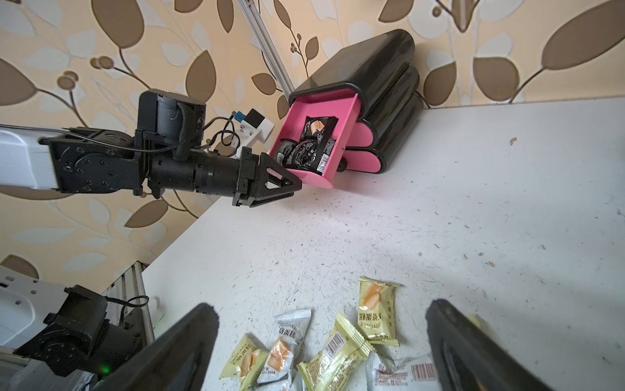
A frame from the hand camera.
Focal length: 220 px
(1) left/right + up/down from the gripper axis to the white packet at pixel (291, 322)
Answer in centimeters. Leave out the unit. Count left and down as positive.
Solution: +3.7, +20.5
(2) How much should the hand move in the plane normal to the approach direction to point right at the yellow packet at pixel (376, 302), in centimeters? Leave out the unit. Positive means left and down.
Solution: -7.1, +14.1
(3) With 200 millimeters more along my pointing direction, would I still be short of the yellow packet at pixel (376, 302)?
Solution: No.
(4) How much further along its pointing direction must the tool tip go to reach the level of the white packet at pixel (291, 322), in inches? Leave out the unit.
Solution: 5.4
